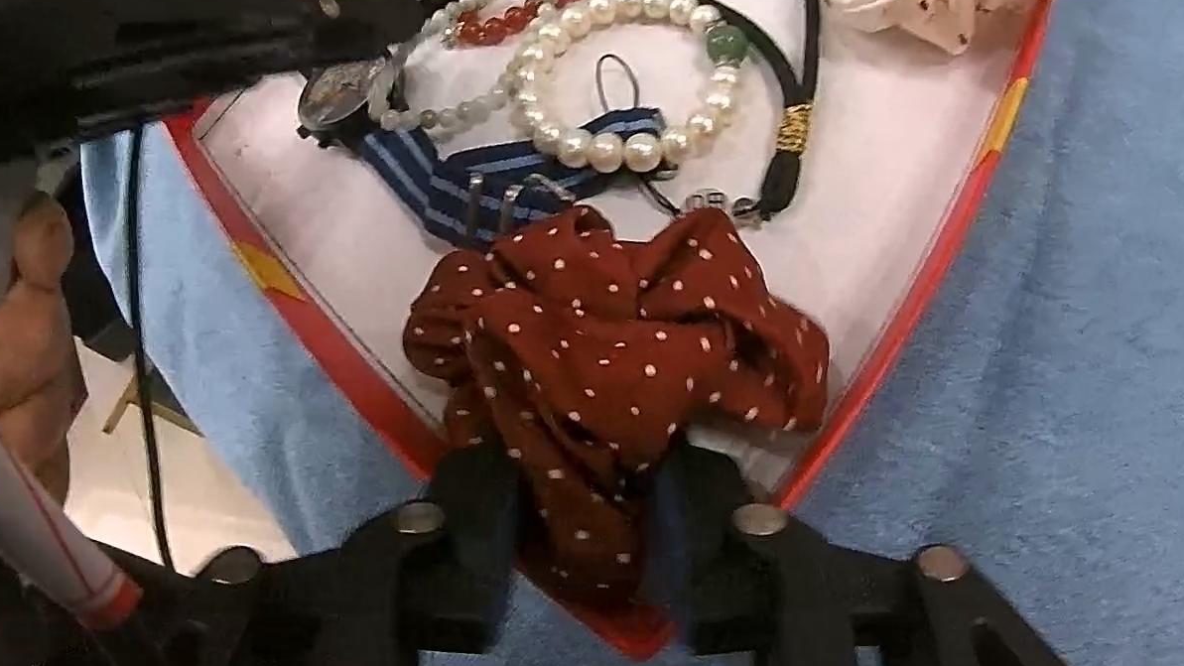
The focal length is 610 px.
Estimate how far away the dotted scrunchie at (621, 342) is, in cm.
10.8
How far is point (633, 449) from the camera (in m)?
0.094
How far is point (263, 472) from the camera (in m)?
0.162
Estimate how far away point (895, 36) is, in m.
0.153
